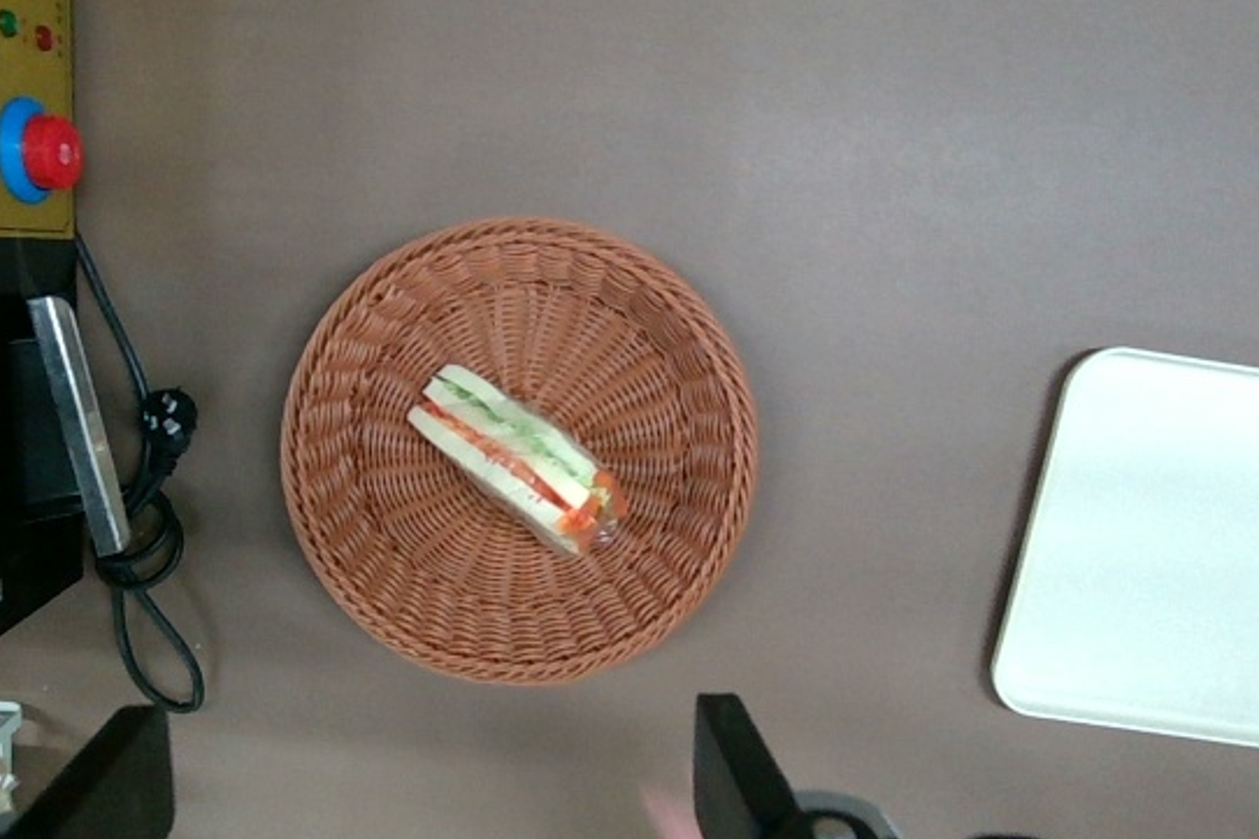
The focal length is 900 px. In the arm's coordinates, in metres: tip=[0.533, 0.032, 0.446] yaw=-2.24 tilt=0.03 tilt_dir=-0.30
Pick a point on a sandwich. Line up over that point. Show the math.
Sandwich: at (516, 459)
Where the gripper would land: (532, 416)
Gap right in the image ~ -0.010 m
Gap up in the image ~ -0.026 m
Image right, in the arm's axes = (cos(yaw), sin(yaw)) = (cos(-2.24), sin(-2.24)) = (-0.620, -0.784)
Image up, in the arm's axes = (-sin(yaw), cos(yaw)) = (0.784, -0.620)
Move = gap right * image right + gap up * image up = -0.010 * (-0.620, -0.784) + (-0.026) * (0.784, -0.620) = (-0.014, 0.024) m
New position = tip + move = (0.533, 0.032) + (-0.014, 0.024) = (0.519, 0.056) m
Distance to move = sqrt((-0.014)**2 + 0.024**2) = 0.028 m
Lined up already (within 0.02 m)? 0.028 >= 0.02, so no
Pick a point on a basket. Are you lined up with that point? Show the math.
Basket: at (500, 624)
Where the gripper would land: (532, 416)
Gap right in the image ~ -0.024 m
Gap up in the image ~ -0.147 m
Image right, in the arm's axes = (cos(yaw), sin(yaw)) = (cos(-2.24), sin(-2.24)) = (-0.620, -0.784)
Image up, in the arm's axes = (-sin(yaw), cos(yaw)) = (0.784, -0.620)
Move = gap right * image right + gap up * image up = -0.024 * (-0.620, -0.784) + (-0.147) * (0.784, -0.620) = (-0.100, 0.110) m
New position = tip + move = (0.533, 0.032) + (-0.100, 0.110) = (0.433, 0.142) m
Distance to move = sqrt((-0.100)**2 + 0.110**2) = 0.149 m
Lined up (within 0.02 m)? 0.149 >= 0.02, so no
